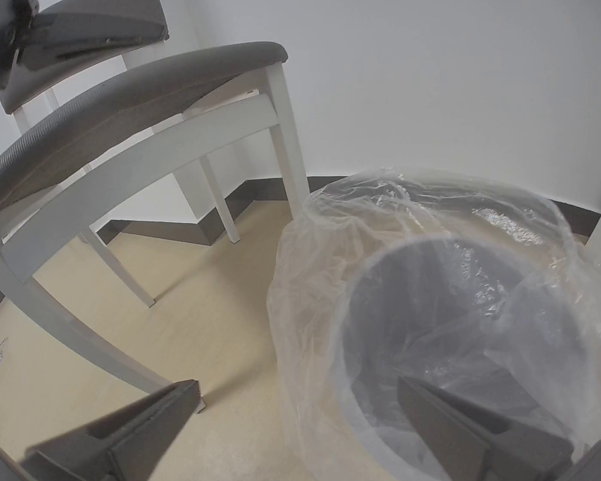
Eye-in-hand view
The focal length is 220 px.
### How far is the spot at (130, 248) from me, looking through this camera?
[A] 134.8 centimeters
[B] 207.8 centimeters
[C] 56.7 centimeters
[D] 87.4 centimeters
D

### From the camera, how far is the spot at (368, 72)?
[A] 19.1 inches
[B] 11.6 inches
A

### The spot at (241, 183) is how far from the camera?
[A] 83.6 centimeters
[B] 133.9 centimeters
A

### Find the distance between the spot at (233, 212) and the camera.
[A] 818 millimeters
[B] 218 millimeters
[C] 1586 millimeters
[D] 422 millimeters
A

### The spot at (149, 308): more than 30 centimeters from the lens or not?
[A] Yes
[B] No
A

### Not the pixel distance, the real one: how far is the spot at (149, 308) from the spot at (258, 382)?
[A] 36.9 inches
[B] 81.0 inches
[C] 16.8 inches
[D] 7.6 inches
C

